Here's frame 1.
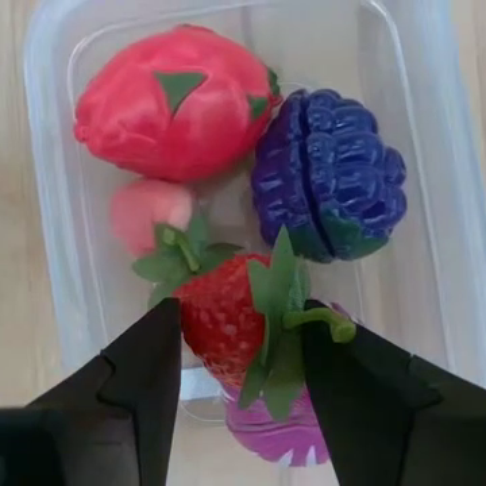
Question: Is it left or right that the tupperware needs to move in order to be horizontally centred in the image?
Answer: left

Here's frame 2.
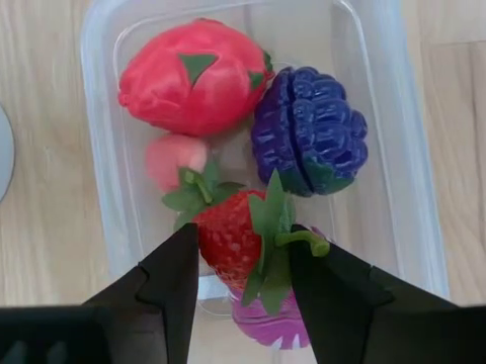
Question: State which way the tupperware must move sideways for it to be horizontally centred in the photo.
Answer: left

